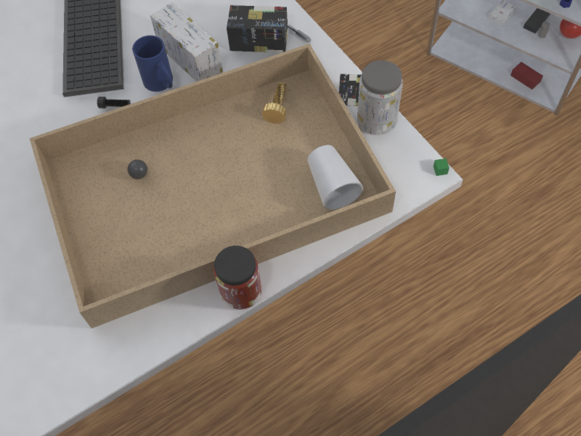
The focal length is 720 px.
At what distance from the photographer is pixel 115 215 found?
4.624ft

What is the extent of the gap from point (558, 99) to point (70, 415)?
2012 mm

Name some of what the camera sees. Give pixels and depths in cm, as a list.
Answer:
- bolt (275, 107): 146.8 cm
- box (257, 28): 154.8 cm
- jar (379, 97): 137.8 cm

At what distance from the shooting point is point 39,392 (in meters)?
1.242

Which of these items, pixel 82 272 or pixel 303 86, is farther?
pixel 303 86

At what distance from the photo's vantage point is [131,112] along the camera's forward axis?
4.805 feet

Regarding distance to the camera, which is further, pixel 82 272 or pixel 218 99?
pixel 218 99

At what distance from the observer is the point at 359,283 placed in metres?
2.233

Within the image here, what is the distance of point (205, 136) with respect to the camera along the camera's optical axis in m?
1.497

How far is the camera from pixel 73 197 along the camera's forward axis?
143.4 cm

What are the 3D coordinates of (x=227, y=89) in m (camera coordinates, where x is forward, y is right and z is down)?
(1.520, -0.132, -0.271)

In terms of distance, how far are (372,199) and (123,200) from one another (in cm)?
49.2

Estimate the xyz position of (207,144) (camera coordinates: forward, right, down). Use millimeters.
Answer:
(1485, -171, -150)

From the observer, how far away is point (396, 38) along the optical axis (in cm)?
272.9

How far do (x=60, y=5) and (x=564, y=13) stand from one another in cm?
147.5

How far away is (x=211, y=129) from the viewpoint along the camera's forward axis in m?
1.504

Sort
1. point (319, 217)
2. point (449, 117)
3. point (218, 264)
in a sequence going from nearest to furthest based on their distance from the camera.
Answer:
point (218, 264)
point (319, 217)
point (449, 117)

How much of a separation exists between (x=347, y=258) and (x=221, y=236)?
957 millimetres
